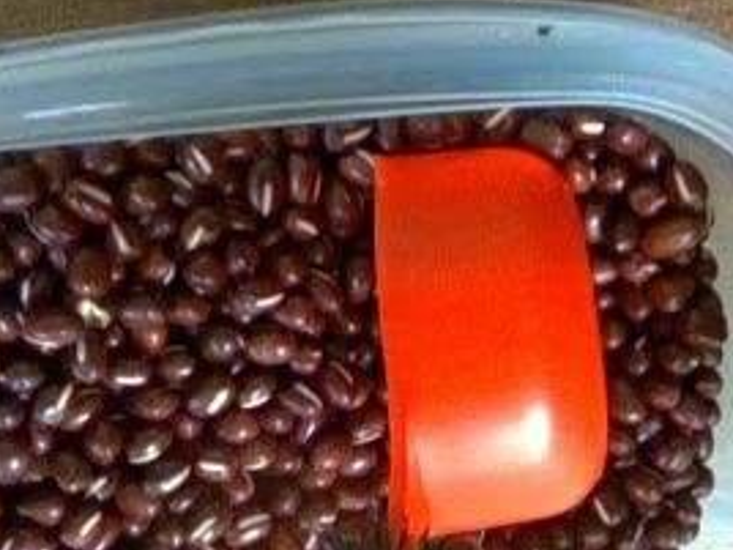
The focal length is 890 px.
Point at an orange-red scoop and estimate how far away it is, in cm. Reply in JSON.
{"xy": [482, 258], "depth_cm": 12.1}
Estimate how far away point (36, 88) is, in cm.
10.7
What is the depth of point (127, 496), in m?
0.136
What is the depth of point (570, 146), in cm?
13.1
